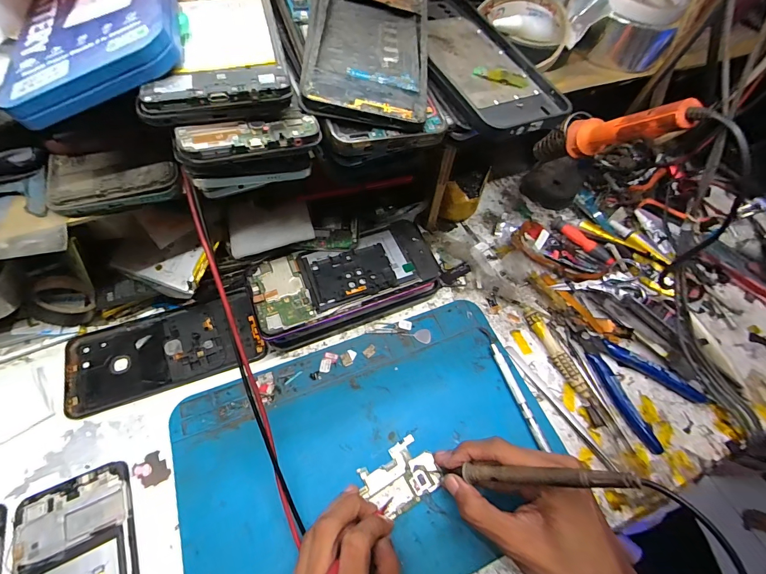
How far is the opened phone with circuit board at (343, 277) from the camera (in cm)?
31.6
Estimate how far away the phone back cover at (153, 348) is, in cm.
32.5
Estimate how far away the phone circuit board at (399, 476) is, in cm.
28.1
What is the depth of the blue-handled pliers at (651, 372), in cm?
32.4
